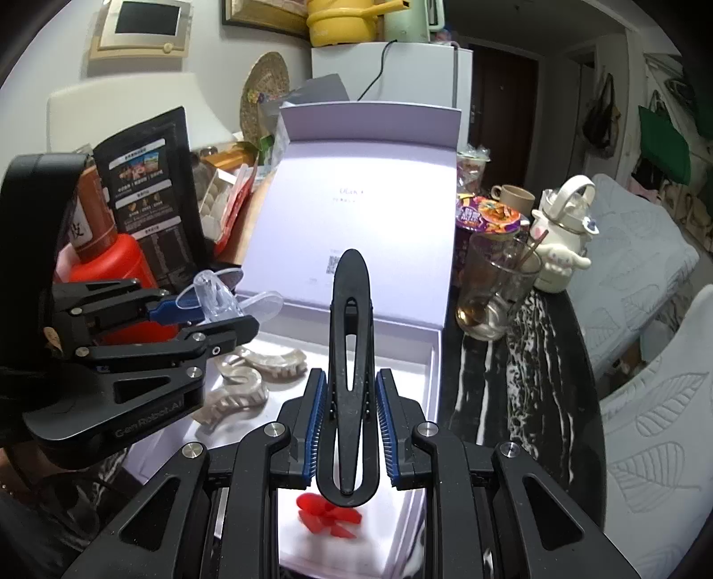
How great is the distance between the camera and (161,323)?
0.451 feet

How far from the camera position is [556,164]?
205.5cm

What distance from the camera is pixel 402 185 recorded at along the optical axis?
278 millimetres

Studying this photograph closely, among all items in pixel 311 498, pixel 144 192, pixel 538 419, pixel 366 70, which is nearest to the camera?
pixel 311 498

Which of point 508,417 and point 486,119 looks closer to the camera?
point 508,417

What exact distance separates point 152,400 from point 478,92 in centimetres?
381.5

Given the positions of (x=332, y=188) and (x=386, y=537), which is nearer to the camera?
(x=386, y=537)

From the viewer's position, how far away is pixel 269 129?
46.0cm

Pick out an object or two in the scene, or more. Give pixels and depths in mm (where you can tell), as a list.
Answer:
- small red clip (328, 515): 151 mm
- white kettle toy (564, 236): 295 mm
- glass (495, 290)
- box (430, 370)
- long black hair clip (350, 356): 121 mm
- clear clip (219, 296)

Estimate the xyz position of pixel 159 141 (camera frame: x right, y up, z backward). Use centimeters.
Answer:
(-22.6, 19.1, -22.2)

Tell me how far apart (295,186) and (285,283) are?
0.123 m

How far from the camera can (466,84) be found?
0.562 metres

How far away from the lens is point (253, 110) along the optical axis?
1.387ft

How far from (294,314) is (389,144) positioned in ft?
0.767

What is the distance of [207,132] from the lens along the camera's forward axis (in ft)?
1.268

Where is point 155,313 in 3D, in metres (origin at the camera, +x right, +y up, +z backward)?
(-0.116, -0.006, -0.132)

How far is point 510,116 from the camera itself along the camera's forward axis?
2367 mm

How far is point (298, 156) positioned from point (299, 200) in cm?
7.4
